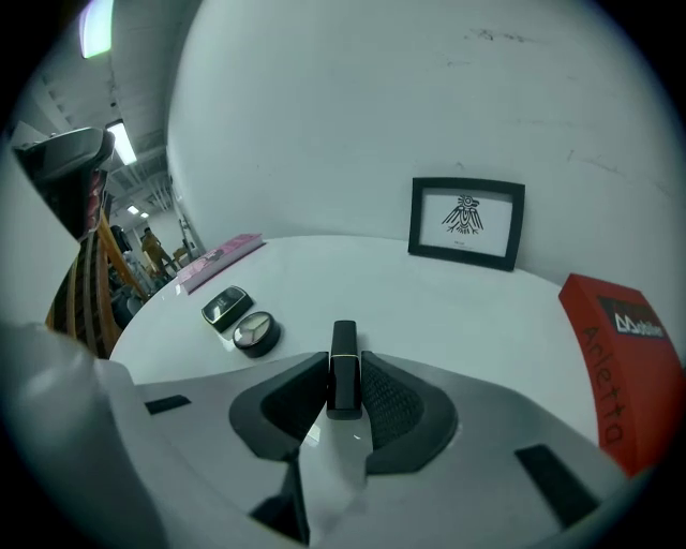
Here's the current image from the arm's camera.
Is it the black lipstick tube at (343, 370) or pixel (207, 330) that's farther from the camera?
pixel (207, 330)
what is distance of pixel (284, 326) to the camera
Measure in centimeters.
17.1
Distance from camera to pixel (288, 280) minus distance to pixel (247, 300): what is it, in centimeters?
4.5
Tell me the distance from the viewpoint to pixel (219, 219). Measure in centimeters.
91.0
What's the range from the camera to pixel (336, 151), in centimeters?
25.7
